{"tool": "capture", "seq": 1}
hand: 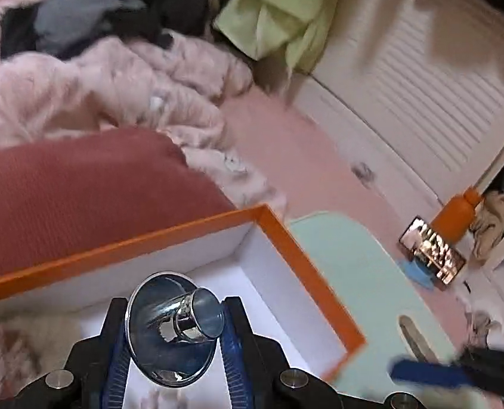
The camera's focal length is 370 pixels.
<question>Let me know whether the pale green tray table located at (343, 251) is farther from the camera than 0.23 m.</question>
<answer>yep</answer>
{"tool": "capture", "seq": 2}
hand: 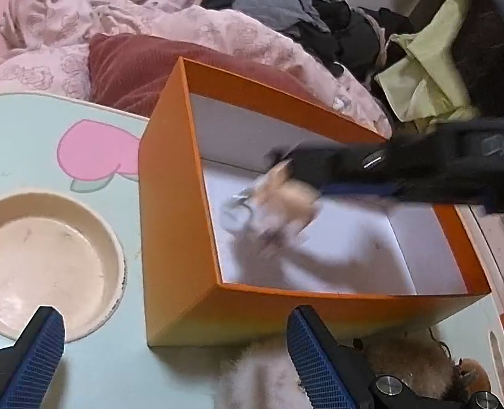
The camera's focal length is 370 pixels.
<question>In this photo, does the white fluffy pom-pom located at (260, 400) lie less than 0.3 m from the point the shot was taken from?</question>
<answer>yep</answer>
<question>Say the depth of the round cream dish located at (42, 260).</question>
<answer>0.154 m</answer>
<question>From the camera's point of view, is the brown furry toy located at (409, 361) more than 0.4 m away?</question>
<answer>nope</answer>
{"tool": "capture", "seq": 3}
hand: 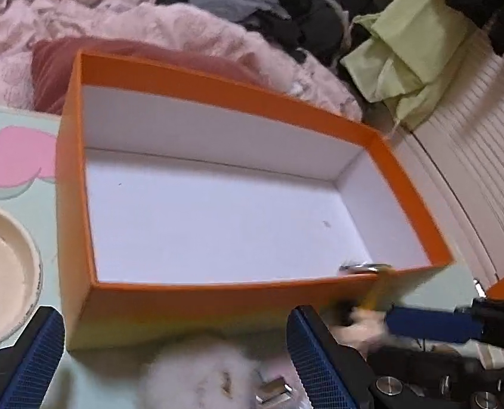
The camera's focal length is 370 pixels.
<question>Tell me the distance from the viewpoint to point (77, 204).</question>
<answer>0.123 m</answer>
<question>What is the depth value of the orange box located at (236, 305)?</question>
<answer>0.143 m</answer>
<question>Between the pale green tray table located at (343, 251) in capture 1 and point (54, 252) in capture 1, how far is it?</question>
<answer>0.286 m</answer>
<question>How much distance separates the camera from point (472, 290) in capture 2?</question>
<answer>0.247 m</answer>
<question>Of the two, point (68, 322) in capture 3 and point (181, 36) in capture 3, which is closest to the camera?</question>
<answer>point (68, 322) in capture 3</answer>
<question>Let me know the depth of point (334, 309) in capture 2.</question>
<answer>0.151 m</answer>
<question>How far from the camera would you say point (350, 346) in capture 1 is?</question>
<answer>0.231 m</answer>
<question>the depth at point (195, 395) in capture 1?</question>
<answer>0.216 m</answer>
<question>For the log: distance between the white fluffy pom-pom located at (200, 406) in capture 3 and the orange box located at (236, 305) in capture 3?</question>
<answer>0.043 m</answer>
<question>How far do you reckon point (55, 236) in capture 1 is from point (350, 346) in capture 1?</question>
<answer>0.229 m</answer>
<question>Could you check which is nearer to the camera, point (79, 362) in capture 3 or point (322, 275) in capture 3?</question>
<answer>point (79, 362) in capture 3</answer>
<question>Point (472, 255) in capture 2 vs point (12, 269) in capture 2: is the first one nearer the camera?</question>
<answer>nope</answer>
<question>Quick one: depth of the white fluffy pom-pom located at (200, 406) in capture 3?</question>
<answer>0.126 m</answer>
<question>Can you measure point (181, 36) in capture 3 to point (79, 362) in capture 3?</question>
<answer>0.505 m</answer>
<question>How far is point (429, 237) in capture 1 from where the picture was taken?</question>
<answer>0.744 m</answer>
